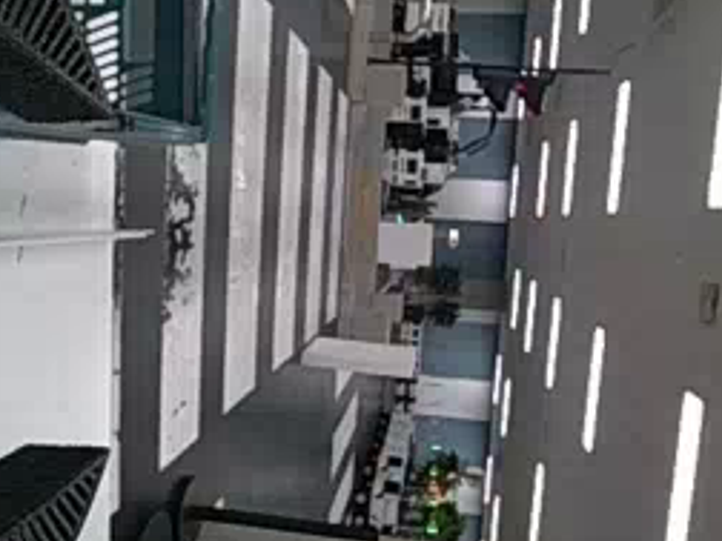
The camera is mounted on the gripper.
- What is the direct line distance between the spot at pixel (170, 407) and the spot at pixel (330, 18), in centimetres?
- approximately 384.0 centimetres
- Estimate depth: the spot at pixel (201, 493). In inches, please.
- approximately 117.0 inches
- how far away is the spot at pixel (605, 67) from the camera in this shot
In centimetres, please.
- approximately 696.9 centimetres
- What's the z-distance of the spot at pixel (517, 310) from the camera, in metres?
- approximately 12.424 metres
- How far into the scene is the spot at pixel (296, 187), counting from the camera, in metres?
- approximately 4.444 metres
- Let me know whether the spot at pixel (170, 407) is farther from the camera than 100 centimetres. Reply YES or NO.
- YES
